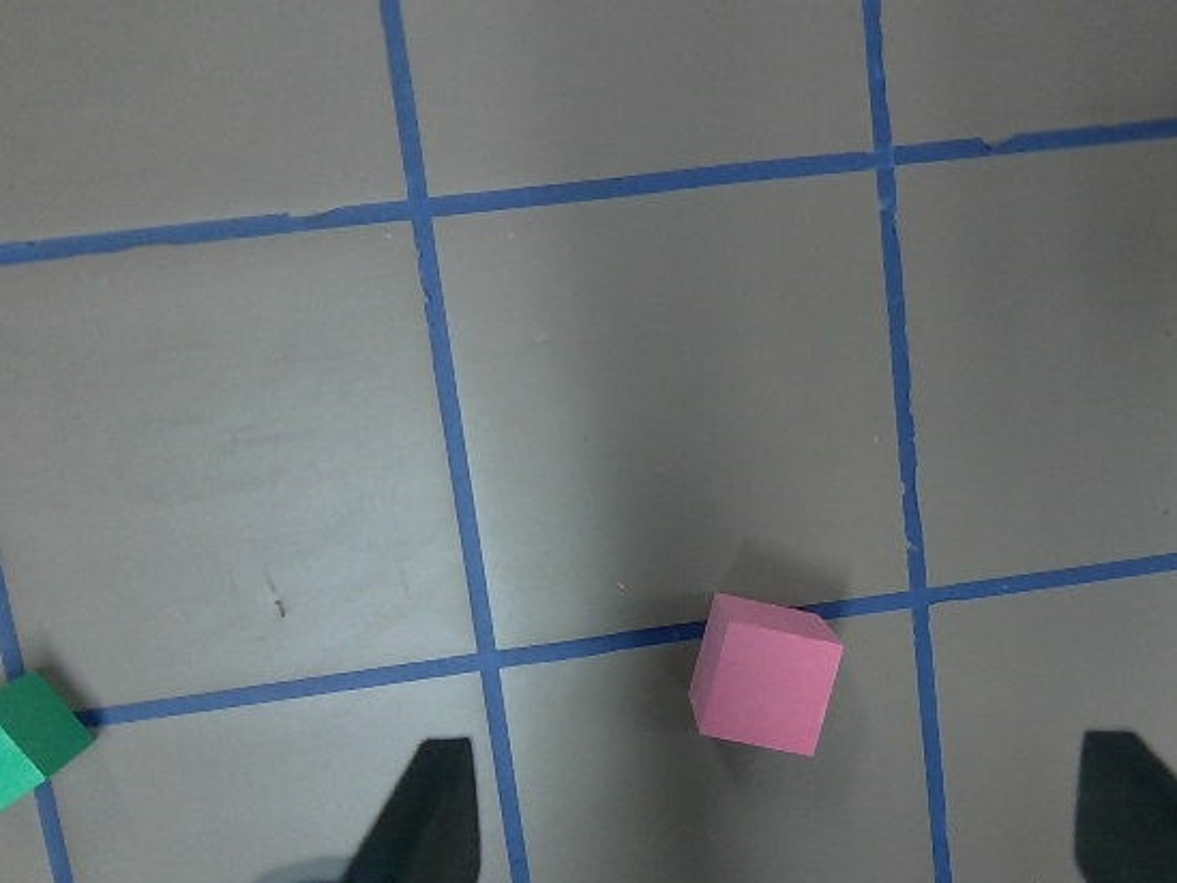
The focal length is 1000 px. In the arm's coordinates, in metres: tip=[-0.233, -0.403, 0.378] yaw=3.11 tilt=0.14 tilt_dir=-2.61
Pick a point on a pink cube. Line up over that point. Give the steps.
Pink cube: at (768, 659)
Going straight down, the gripper lands at: (654, 493)
Offset right in the picture ≈ 0.050 m
Offset up in the picture ≈ -0.075 m
Picture right, in the arm's axes = (cos(yaw), sin(yaw)) = (cos(3.11), sin(3.11)) = (-1.000, 0.032)
Picture up, in the arm's axes = (-sin(yaw), cos(yaw)) = (-0.032, -1.000)
Move = offset right × picture right + offset up × picture up = 0.050 × (-1.000, 0.032) + (-0.075) × (-0.032, -1.000) = (-0.048, 0.077) m
Target = tip + move = (-0.233, -0.403) + (-0.048, 0.077) = (-0.281, -0.326) m
Length of the move = √((-0.048)² + 0.077²) = 0.091 m
Lined up to begin with (within 0.02 m)? 0.091 ≥ 0.02, so no
